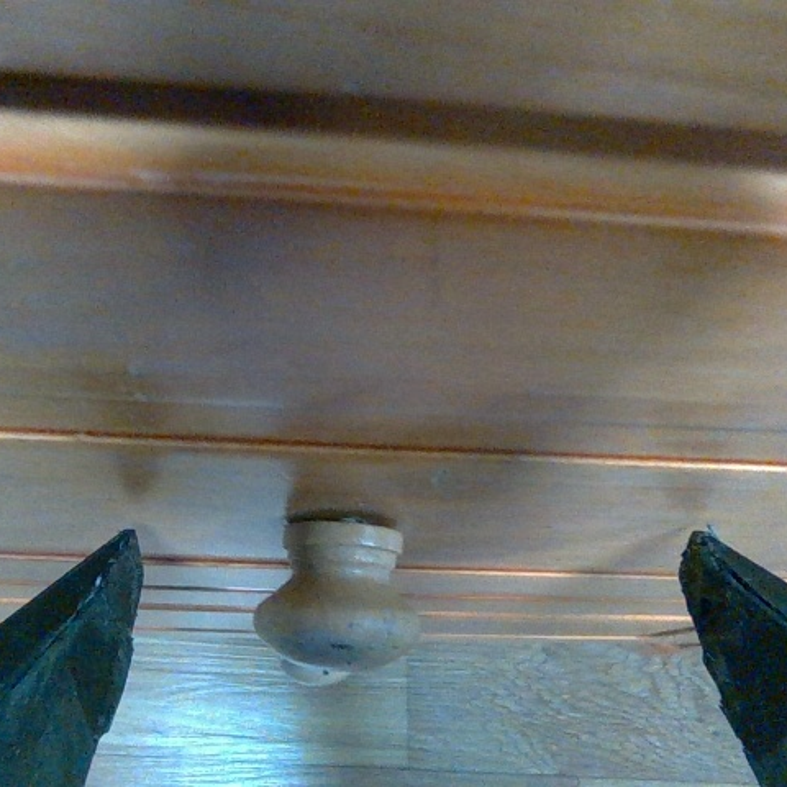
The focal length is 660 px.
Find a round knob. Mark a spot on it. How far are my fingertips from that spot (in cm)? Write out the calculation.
Where the fingertips would meet: pixel (398, 548), depth ≈ 10.0 cm
Round knob: pixel (333, 599), depth ≈ 9.2 cm
Ahead = object depth - fingertip depth = 9.2 - 10.0 = -0.8 cm
Right of the fingertips ≈ -1.0 cm
Down from the fingertips ≈ 0.5 cm
Distance = sqrt(ahead^2 + right^2 + down^2) = sqrt((-0.8)^2 + (-1.0)^2 + 0.5^2) = 1.4 cm
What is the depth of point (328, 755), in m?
0.38
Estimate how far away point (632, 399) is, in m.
0.07
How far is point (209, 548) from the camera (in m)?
0.12
